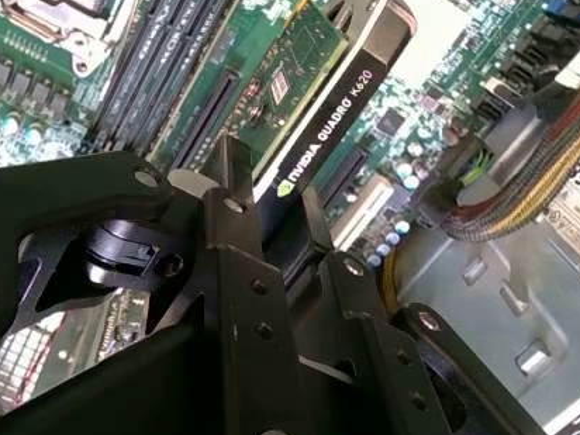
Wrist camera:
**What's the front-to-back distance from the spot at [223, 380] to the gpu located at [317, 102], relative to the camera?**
Around 6.3 centimetres deeper.

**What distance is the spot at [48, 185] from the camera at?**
Around 8.8 centimetres.

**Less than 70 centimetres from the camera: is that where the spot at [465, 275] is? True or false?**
True

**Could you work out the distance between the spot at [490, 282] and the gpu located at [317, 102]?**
Straight line: 17.2 centimetres.

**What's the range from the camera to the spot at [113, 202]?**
9.6 centimetres, roughly.

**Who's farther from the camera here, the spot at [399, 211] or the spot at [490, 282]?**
The spot at [399, 211] is deeper.

